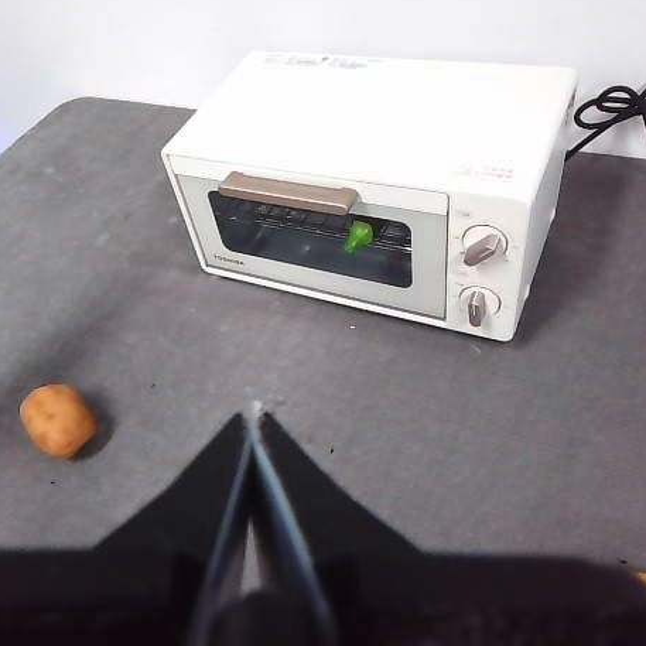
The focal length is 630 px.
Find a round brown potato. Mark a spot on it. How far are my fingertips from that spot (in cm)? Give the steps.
Where the fingertips would meet: pixel (253, 427), depth ≈ 13.4 cm
Round brown potato: pixel (55, 416), depth ≈ 62.8 cm
Forward = object depth − fingertip depth = 62.8 − 13.4 = 49.4 cm
Right of the fingertips ≈ -19.6 cm
Down from the fingertips ≈ 8.4 cm
Total distance = √(forward² + right² + down²) = √(49.4² + (-19.6)² + 8.4²) = 53.8 cm
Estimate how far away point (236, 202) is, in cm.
66.8
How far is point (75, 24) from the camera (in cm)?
110.0
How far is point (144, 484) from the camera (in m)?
0.620
